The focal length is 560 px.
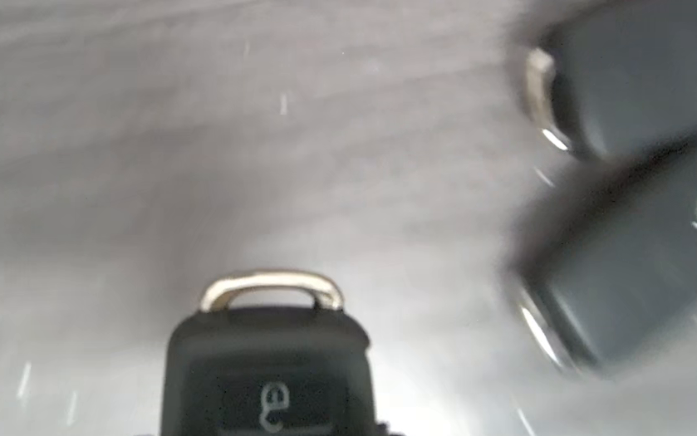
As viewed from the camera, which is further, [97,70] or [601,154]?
[601,154]

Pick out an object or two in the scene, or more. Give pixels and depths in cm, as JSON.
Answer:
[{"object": "black car key", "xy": [271, 365], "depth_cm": 8.2}]

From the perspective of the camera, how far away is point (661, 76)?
13.9cm

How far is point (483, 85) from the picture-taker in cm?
14.3

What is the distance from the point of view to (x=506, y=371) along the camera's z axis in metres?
0.162

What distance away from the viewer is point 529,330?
161 millimetres

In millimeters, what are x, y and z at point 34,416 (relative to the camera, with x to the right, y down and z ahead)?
(-76, 45, 128)

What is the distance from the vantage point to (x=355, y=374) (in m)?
0.085

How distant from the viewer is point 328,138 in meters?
0.135

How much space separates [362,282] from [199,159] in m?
0.050

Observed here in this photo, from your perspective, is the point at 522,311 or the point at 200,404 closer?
the point at 200,404

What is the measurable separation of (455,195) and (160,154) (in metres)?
0.074

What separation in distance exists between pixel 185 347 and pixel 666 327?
0.403 feet

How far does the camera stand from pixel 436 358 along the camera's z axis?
0.155 metres

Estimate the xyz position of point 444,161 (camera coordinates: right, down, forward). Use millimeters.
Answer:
(23, -14, 144)

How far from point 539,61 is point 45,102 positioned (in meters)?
0.116

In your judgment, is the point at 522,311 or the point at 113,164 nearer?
the point at 113,164

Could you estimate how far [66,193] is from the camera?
120 millimetres
